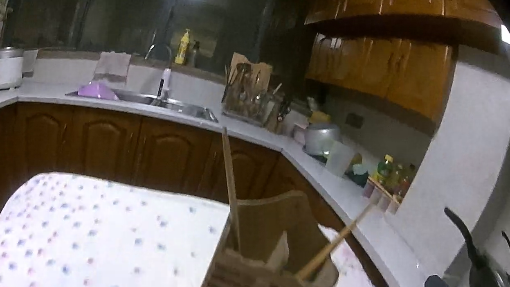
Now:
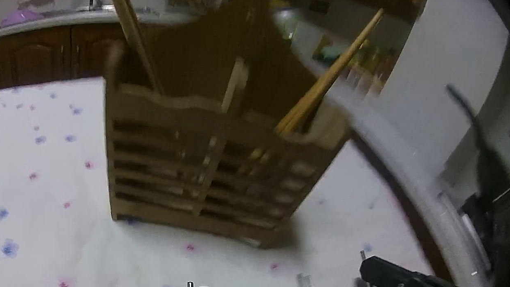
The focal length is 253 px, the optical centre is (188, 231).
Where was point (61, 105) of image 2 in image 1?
[151, 214]
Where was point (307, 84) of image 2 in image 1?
[319, 248]
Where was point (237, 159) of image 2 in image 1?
out of view
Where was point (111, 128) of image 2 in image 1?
[213, 266]
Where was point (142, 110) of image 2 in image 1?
[233, 263]
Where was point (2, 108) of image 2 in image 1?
[100, 198]
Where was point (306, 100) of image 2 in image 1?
[318, 258]
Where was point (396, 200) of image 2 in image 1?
out of view
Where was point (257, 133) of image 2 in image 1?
[287, 282]
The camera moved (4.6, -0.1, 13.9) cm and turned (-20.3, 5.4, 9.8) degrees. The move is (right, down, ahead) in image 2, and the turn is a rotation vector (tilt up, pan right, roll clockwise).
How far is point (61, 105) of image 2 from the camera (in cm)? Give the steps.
Match in image 1: (151, 214)
Lens distortion: too large to triangulate
Estimated depth ~ 29.2 cm
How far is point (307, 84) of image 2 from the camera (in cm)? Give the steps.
Match in image 1: (319, 248)
Lens distortion: too large to triangulate
Estimated depth ~ 15.3 cm
